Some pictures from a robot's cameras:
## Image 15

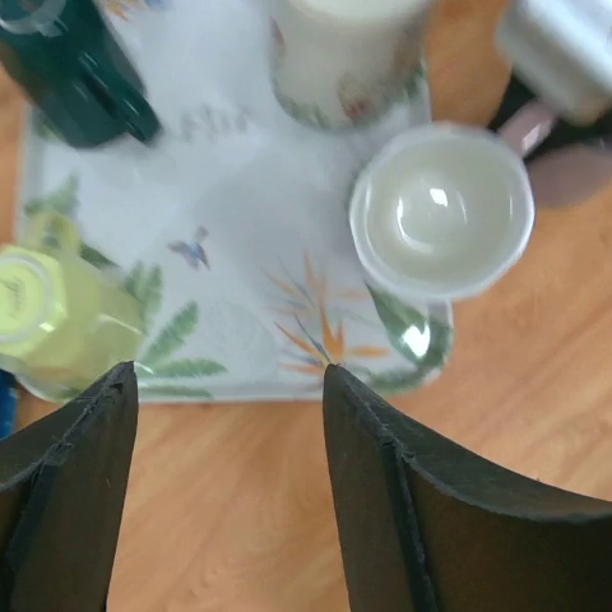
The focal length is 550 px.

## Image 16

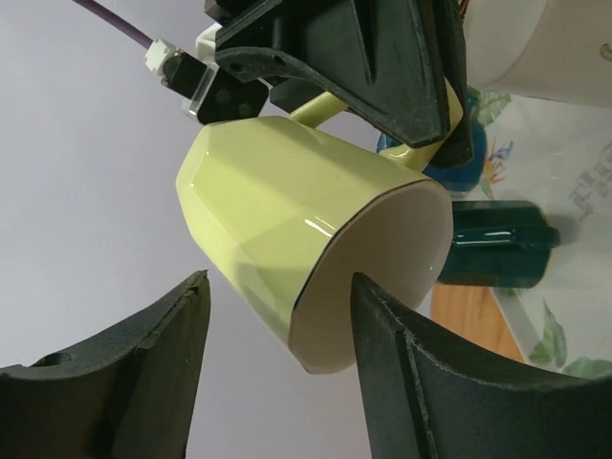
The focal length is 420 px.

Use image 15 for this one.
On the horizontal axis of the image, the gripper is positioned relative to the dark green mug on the right.
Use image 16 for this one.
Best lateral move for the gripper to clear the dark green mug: left.
